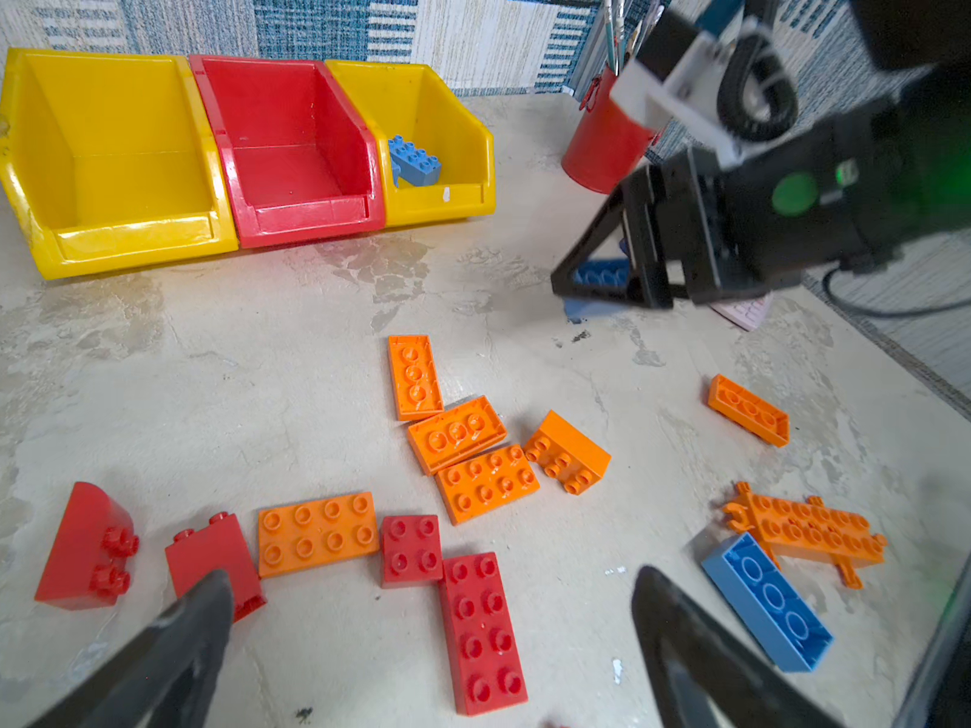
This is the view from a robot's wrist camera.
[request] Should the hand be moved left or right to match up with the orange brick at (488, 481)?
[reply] Right.
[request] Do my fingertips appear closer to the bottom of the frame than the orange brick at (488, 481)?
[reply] Yes.
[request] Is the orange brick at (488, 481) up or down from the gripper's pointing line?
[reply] Down.
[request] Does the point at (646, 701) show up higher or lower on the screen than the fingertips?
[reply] Lower.
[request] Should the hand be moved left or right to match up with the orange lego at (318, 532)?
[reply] Left.
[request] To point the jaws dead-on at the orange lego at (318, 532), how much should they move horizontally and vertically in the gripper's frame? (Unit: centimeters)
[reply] 6.1 cm to the left; 9.9 cm down.
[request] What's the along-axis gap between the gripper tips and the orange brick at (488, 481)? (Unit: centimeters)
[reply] 14.1 cm.
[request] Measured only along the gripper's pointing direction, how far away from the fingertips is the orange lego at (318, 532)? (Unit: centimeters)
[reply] 10.1 cm.
